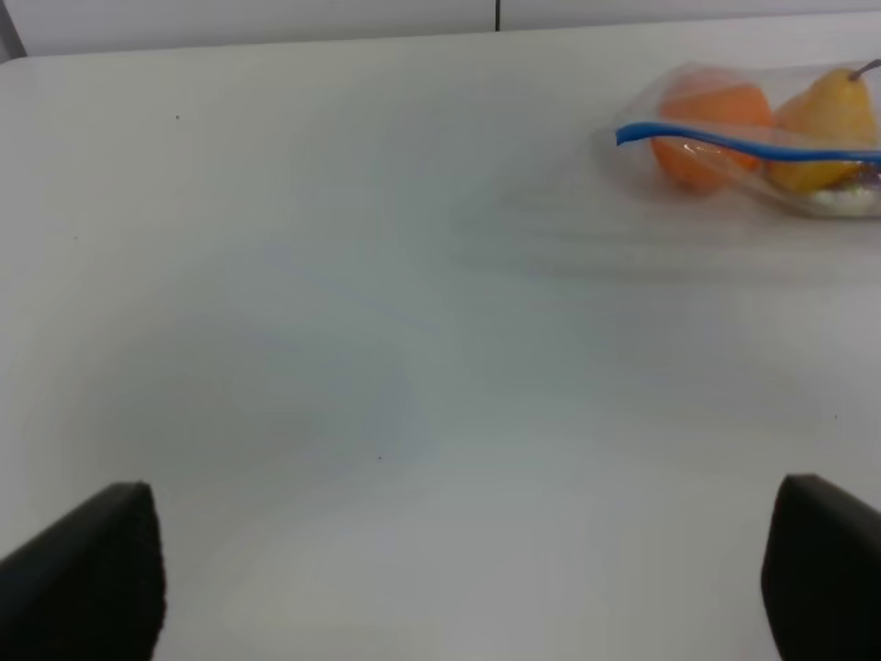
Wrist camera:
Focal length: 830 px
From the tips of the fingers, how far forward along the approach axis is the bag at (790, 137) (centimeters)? Projected onto the approach axis, the distance from the fingertips to the bag at (790, 137) comes to 33.4 cm.
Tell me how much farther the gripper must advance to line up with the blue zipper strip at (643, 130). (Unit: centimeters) In the gripper's forward direction, the gap from the tips to the blue zipper strip at (643, 130) measures 33.6 cm.
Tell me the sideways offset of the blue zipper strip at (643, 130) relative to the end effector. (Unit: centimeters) In the left-right direction, the blue zipper strip at (643, 130) is displaced from the claw by 9.9 cm to the right.
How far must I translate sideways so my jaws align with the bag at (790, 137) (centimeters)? Compared with the fingertips, the bag at (790, 137) sits off to the side by 17.4 cm to the right.
